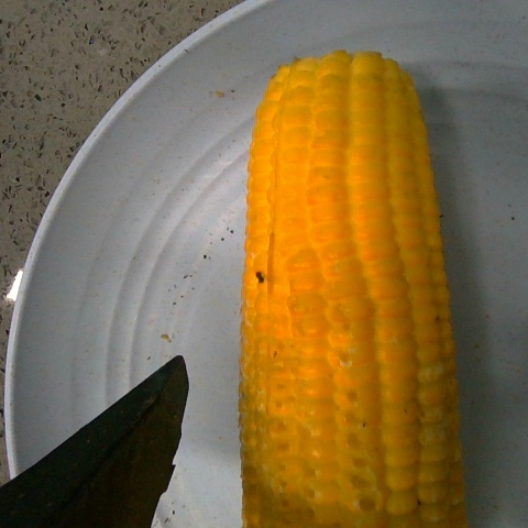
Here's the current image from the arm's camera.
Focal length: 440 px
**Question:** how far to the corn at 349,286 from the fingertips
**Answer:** 0.027 meters away.

